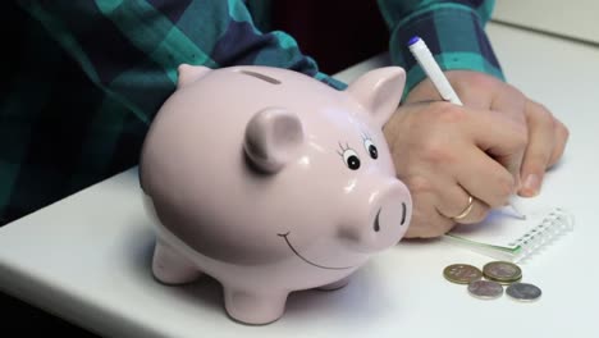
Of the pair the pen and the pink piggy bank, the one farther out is the pen.
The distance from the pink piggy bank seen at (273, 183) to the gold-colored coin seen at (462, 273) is 17 cm.
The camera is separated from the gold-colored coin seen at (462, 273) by 89 cm.
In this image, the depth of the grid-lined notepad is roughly 95 cm.
